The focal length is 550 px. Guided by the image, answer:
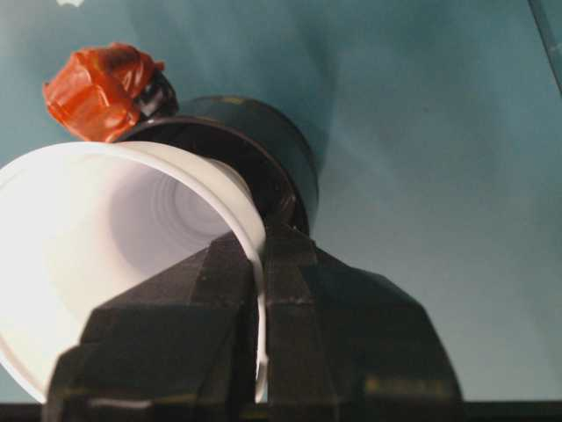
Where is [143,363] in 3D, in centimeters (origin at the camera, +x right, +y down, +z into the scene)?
(-1.6, 1.4, 5.9)

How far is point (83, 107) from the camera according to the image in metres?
0.156

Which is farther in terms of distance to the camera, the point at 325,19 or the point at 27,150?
the point at 27,150

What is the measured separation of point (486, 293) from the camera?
239mm

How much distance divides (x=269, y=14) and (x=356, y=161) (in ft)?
0.216

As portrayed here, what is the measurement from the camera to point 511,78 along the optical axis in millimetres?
206

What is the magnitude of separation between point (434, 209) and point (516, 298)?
0.183ft

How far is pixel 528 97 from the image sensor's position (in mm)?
208

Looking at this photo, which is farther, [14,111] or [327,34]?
[14,111]

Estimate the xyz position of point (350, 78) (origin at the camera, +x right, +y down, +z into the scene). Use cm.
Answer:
(2.3, -6.1, 21.2)

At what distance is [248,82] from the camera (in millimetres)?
217

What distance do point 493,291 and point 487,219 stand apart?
3.4cm

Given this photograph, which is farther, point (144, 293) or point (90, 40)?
point (90, 40)

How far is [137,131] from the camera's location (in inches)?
6.21

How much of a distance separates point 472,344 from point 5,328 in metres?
0.194

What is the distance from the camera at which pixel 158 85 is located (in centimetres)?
17.9

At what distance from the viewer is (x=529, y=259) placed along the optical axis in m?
0.231
